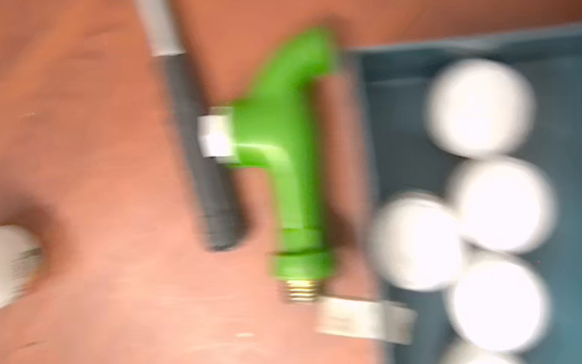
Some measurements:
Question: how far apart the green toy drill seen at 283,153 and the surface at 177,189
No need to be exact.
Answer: 6 centimeters.

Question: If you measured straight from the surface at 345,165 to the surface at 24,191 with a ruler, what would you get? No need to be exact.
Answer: 15 centimeters.

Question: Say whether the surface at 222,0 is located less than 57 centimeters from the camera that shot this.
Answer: Yes.

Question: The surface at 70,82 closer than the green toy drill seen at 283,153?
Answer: No.

